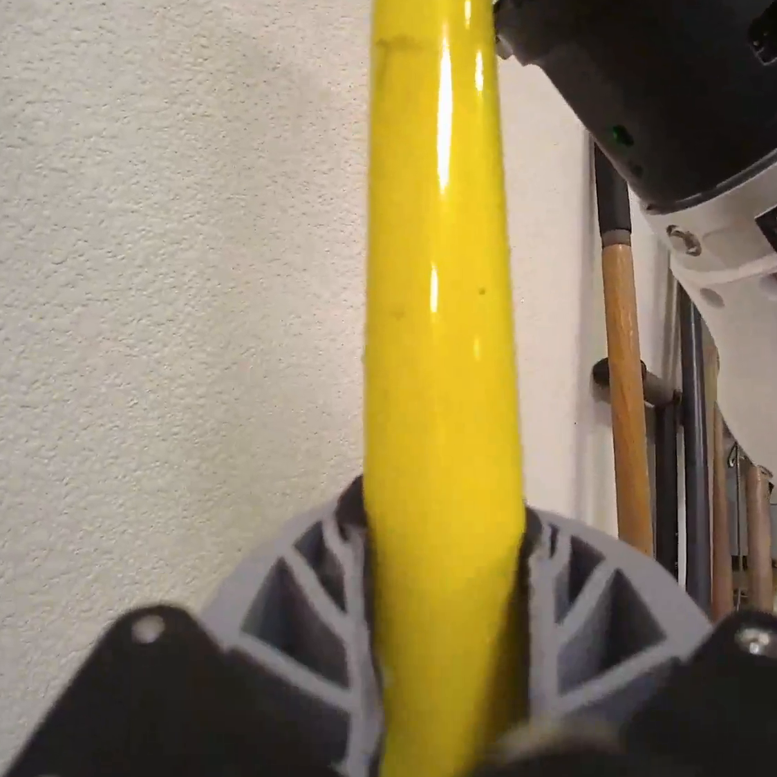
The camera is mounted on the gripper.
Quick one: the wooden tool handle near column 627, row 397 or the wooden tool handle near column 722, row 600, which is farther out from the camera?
the wooden tool handle near column 722, row 600
